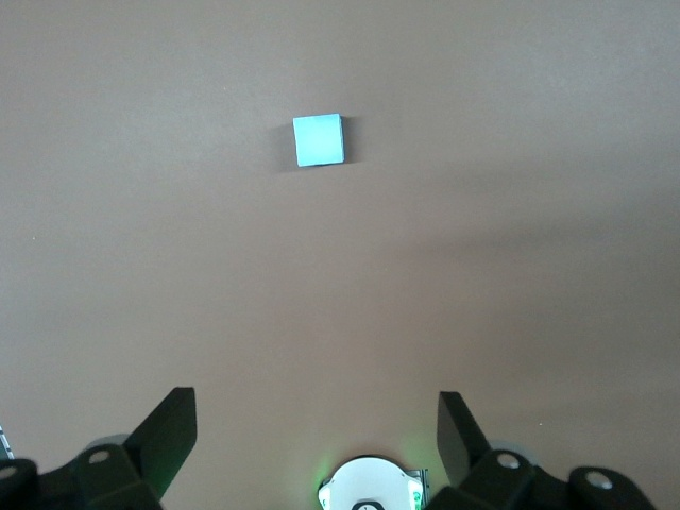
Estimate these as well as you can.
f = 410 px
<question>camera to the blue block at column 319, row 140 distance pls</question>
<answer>Maybe 527 millimetres.</answer>
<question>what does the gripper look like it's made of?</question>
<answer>the fingers look like black plastic or painted metal, held with silvery bolts.</answer>
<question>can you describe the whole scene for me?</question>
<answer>a small light blue block sits alone on a plain, smooth greyish-brown surface, with soft shadows on either side of it. at the bottom of the view are two black gripper fingers, and between them is a rounded white part with a green glow around it.</answer>
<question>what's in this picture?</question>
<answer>it's a robot gripper's view of a small light blue block on a plain greyish-brown surface.</answer>
